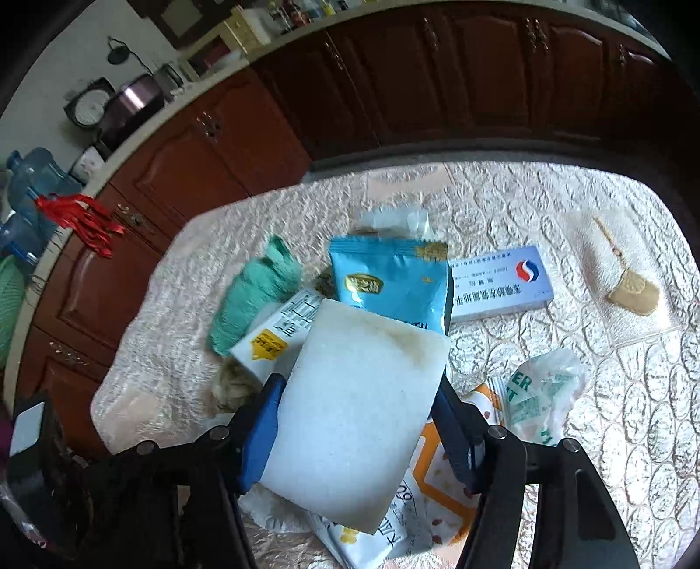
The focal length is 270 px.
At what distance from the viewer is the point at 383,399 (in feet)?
0.297

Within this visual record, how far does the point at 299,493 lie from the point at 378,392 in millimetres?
48

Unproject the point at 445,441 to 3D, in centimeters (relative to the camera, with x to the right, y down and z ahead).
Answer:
(3.2, 4.5, 8.3)

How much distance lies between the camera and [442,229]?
213mm

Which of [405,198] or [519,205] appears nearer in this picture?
[519,205]

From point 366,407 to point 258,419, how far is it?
3.7 centimetres

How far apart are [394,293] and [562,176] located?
0.238 m

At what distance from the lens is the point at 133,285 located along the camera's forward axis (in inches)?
23.38

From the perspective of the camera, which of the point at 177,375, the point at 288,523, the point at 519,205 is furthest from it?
the point at 177,375

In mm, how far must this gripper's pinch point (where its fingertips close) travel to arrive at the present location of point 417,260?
70

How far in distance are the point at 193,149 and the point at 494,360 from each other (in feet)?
3.303

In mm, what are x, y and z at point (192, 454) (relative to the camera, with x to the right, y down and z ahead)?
(-46, 41, 60)

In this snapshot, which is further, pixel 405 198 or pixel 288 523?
pixel 405 198

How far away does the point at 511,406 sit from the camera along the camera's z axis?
0.346 feet

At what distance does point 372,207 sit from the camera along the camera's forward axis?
0.257 meters

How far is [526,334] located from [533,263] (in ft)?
0.157

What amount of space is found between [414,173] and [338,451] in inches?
10.84

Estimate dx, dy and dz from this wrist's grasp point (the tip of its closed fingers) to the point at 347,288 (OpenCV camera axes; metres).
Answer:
(-0.004, -0.049, 0.020)

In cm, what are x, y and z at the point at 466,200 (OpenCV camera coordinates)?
(10.4, -10.2, 21.8)

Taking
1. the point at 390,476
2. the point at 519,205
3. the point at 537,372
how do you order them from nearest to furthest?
the point at 390,476
the point at 537,372
the point at 519,205

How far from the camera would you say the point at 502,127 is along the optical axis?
0.835 meters

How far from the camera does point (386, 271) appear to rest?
5.53 inches

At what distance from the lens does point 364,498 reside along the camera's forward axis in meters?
0.076

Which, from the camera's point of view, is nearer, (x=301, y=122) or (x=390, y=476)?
(x=390, y=476)

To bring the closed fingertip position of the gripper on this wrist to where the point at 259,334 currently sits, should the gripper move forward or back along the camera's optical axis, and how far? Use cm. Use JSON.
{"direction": "forward", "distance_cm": 3.5}

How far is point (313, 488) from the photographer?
8.1 centimetres

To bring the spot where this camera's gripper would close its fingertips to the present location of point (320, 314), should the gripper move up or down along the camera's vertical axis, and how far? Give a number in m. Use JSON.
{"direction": "up", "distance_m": 0.035}
